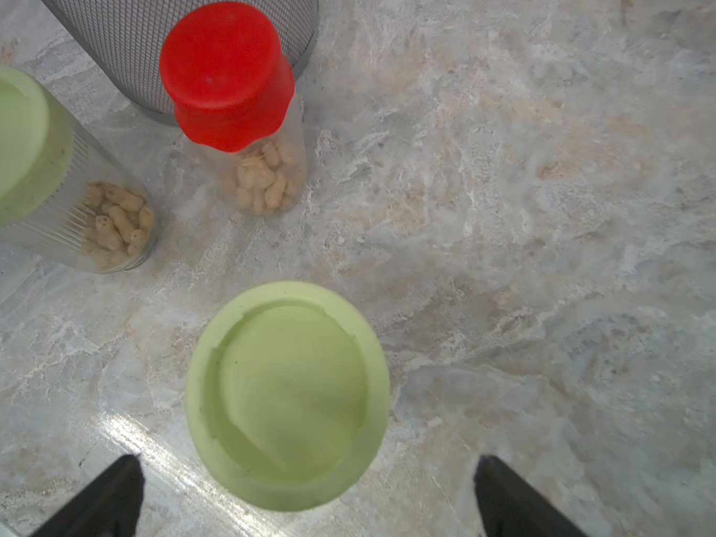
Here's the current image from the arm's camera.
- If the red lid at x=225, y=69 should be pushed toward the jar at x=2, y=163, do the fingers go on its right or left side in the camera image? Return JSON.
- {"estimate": "right"}
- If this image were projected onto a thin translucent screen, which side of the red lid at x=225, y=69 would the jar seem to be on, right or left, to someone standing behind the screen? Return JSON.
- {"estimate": "right"}
